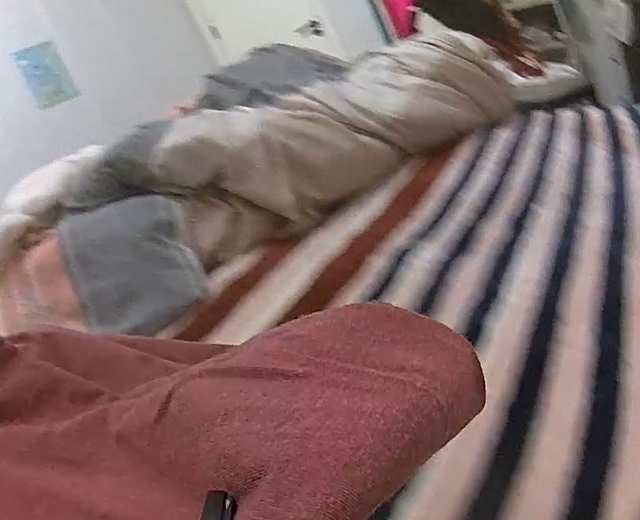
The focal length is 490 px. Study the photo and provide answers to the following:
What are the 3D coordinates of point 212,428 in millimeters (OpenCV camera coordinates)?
(-25, 39, 107)

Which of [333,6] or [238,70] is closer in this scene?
[238,70]

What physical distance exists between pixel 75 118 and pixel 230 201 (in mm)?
2192

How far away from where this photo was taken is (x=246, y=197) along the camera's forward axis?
0.81 meters

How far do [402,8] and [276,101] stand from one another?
1985 mm

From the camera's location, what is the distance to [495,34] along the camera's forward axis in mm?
1730

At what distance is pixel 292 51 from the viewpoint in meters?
0.98

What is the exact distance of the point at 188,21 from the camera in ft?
10.77

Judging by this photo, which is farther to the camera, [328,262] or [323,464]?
[328,262]

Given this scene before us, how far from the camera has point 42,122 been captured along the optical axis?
7.567 feet

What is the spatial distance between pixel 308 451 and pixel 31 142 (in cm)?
272.7

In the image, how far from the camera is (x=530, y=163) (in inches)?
32.35

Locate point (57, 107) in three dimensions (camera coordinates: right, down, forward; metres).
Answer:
(-1.418, -0.956, 2.387)

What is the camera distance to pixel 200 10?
3276 mm

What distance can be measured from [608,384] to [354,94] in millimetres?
748

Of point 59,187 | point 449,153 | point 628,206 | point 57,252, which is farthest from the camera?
point 449,153

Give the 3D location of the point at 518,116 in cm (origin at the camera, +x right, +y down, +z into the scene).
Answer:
(50.6, -39.0, 113.8)

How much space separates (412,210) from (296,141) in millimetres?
224

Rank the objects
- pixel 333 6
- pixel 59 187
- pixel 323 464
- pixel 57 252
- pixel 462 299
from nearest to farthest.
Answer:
pixel 323 464 → pixel 462 299 → pixel 57 252 → pixel 59 187 → pixel 333 6

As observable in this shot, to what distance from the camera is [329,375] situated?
120mm

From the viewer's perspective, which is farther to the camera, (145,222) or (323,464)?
(145,222)

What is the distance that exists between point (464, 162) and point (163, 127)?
0.56 meters

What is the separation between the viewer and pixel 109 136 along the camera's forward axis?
8.730 feet
